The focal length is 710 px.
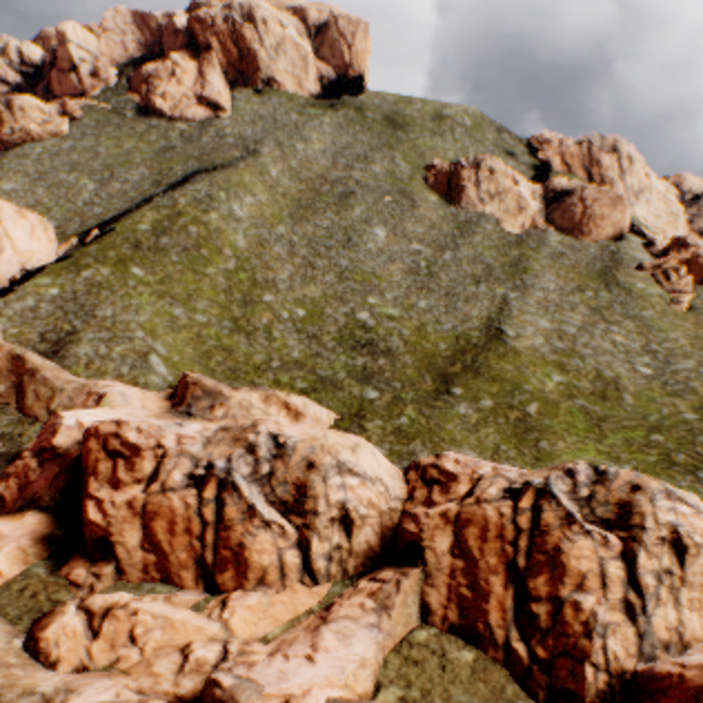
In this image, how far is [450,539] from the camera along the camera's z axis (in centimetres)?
3439

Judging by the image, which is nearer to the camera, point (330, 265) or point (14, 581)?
point (14, 581)

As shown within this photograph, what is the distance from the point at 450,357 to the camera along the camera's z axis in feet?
198

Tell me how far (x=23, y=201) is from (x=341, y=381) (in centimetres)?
4844

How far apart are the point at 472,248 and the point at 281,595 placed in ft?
180

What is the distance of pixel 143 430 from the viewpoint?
124ft

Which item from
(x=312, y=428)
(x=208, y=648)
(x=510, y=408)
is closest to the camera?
(x=208, y=648)

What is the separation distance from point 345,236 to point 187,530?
5025 cm

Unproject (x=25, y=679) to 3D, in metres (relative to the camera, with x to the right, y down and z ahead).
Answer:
(-13.47, 13.49, 27.30)

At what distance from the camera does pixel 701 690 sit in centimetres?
2449

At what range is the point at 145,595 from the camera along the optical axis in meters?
33.4

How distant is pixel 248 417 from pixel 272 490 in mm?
10367

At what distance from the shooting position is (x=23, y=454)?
4162 centimetres

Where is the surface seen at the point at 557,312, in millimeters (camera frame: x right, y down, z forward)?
(19367, -3165, 68954)

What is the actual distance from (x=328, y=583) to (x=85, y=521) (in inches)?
510

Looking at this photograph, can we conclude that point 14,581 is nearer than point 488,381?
Yes

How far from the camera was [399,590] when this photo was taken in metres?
32.5

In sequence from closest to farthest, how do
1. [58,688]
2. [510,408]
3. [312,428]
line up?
[58,688] < [312,428] < [510,408]

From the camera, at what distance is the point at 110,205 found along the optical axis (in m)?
84.0

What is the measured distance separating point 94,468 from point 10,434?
475 inches

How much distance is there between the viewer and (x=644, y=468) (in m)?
47.0

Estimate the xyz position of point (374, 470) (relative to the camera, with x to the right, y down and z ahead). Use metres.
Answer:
(1.28, 6.60, 38.20)

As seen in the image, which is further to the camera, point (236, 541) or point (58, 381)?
point (58, 381)
